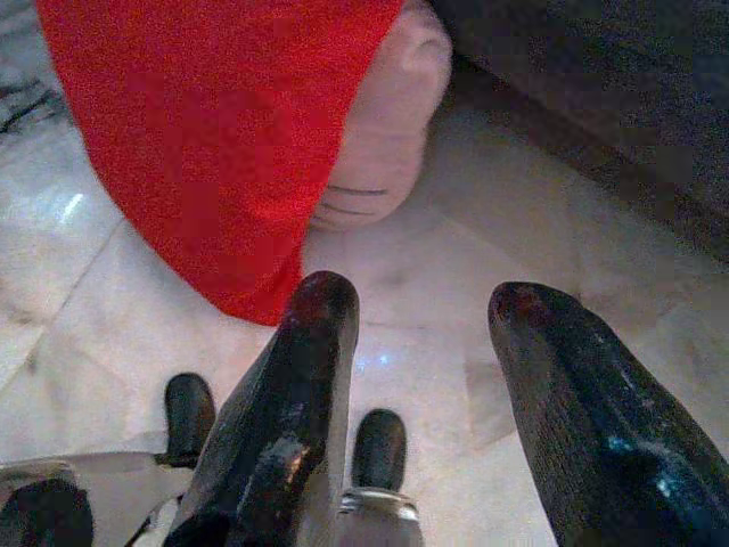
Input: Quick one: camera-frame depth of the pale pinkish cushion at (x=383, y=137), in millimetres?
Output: 453 millimetres
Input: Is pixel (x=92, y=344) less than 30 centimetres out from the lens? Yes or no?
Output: no
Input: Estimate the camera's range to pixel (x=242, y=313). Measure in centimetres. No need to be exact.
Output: 64 centimetres
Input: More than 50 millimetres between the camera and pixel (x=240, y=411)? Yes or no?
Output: yes
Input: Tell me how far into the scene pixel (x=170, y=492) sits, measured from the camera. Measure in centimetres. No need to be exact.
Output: 46 centimetres
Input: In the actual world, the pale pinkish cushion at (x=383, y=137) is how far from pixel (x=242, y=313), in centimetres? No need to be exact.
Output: 33 centimetres
